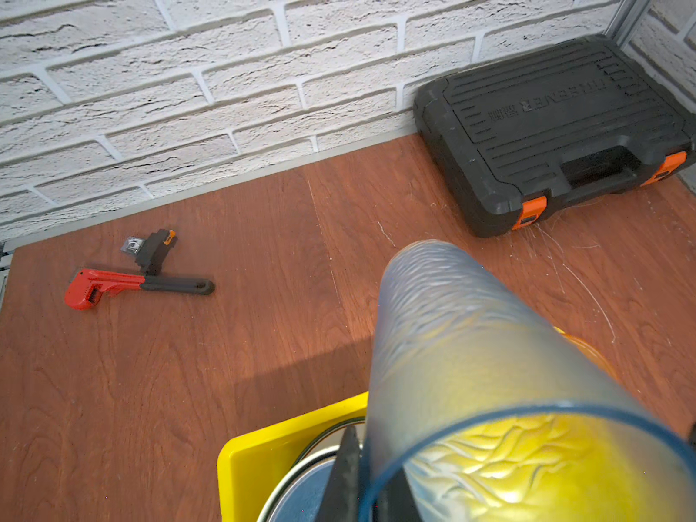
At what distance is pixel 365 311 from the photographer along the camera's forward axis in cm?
42.6

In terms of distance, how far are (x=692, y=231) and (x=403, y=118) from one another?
19.74 inches

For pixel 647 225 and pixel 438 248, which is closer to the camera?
pixel 438 248

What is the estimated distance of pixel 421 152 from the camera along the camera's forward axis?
0.542m

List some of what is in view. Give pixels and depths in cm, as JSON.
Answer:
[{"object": "bin", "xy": [251, 456], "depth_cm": 29.0}]

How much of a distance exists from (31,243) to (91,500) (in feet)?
1.465

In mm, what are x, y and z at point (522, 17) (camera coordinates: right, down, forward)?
(294, -382, 486)

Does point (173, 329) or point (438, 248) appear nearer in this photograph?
point (438, 248)

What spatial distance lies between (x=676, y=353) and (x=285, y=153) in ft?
2.202

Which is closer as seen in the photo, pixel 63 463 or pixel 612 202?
pixel 63 463

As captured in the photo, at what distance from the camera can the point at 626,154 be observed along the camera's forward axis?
1.347ft

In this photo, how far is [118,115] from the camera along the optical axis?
1.513 ft

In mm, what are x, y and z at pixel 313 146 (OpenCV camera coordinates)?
(-65, -208, 587)

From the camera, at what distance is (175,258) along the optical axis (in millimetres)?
505

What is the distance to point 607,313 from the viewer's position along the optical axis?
380 mm

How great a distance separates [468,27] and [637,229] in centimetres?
40.4

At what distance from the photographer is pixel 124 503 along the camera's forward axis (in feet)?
1.187

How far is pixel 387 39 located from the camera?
18.32 inches
